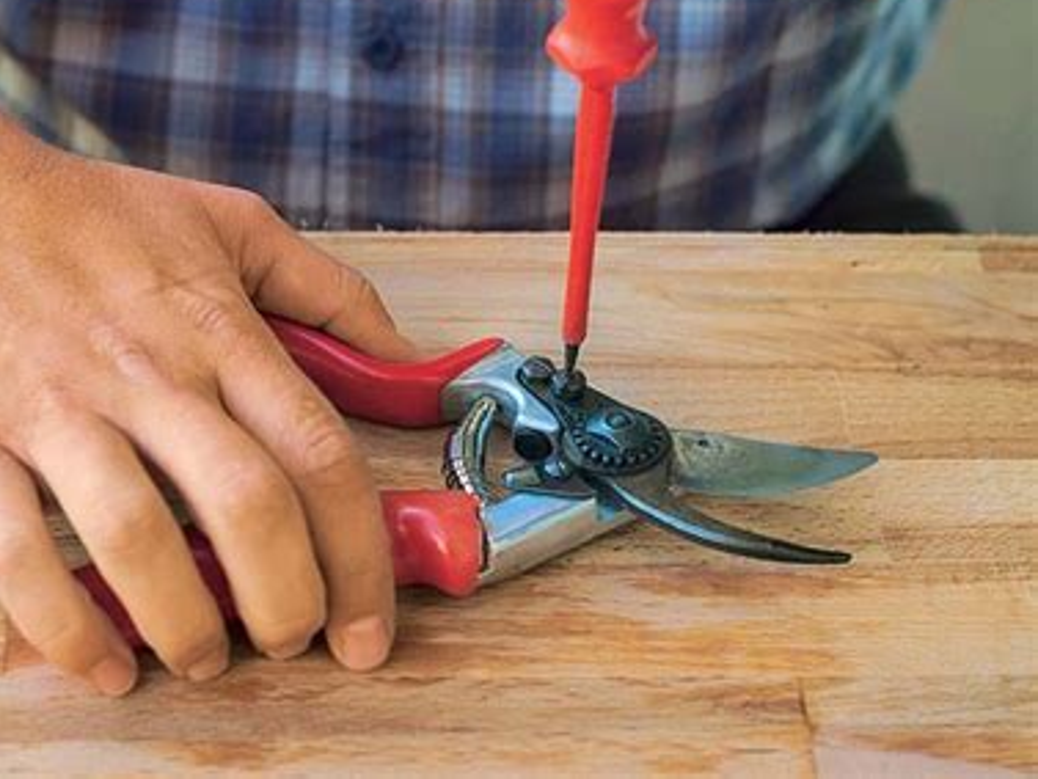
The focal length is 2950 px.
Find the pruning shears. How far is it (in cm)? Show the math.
Location: (546, 472)
Opposite edges: (83, 571), (865, 466)
Size in the image = √((865 - 83)² + (571 - 466)²) = 789 px
Real size ≈ 20.5 cm
Distance = focal length · real size / size in the image = 2950 · 20.5 / 789 = 76.6 cm
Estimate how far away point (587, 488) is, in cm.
76.1
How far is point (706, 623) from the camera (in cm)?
75.1
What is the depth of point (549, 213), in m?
1.000
